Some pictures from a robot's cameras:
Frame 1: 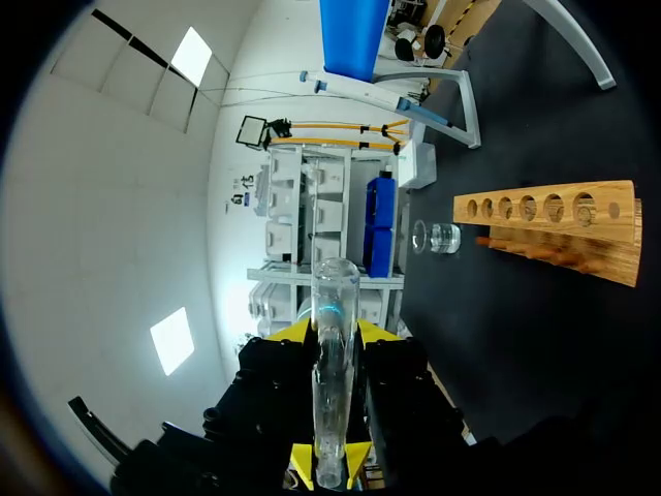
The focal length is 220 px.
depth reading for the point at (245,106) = 2.21 m
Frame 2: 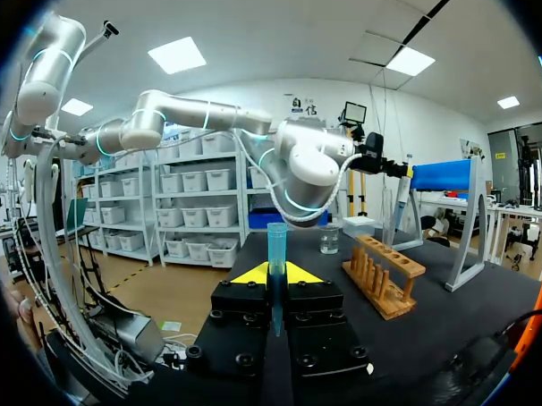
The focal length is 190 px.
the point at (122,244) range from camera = 2.21 m
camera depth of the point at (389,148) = 2.44 m
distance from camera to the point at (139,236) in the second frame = 2.45 m
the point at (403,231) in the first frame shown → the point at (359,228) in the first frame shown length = 0.49 m
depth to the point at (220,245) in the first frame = 2.43 m
